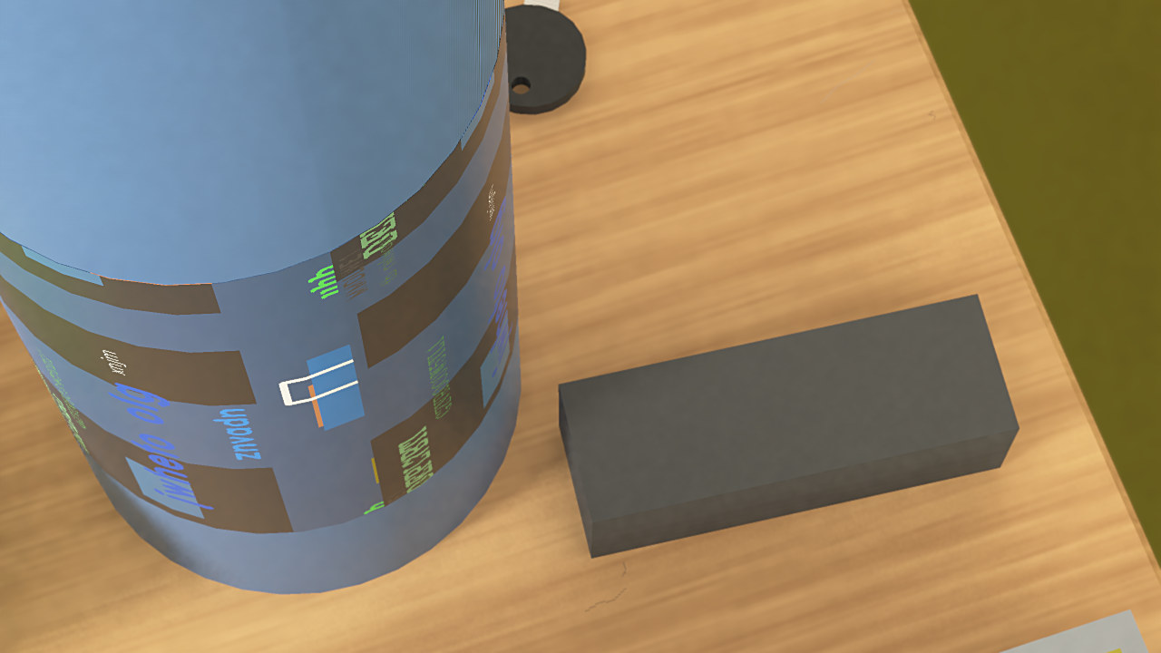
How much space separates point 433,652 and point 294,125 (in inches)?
7.71

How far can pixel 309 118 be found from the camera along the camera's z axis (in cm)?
31.6

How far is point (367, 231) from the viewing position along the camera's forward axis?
0.355 m

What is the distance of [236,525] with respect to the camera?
1.493ft

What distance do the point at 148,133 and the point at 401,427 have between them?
0.130m

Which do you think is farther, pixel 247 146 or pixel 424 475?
pixel 424 475

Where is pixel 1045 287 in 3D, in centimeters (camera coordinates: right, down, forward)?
(20.0, -1.7, 110.7)

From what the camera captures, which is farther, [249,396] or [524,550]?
[524,550]

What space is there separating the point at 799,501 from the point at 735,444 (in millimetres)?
21

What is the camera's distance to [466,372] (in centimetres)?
43.6

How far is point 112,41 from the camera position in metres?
0.286

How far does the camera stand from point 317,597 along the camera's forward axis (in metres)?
0.495

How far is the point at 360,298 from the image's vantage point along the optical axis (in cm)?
37.3

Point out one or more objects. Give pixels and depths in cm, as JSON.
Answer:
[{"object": "key", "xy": [542, 56], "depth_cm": 53.4}]

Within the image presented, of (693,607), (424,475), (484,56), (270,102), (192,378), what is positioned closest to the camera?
(270,102)

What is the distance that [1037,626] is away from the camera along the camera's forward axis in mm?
494

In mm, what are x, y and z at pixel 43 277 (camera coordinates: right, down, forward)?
(-75, -7, 362)

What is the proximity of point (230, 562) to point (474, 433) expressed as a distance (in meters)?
0.053
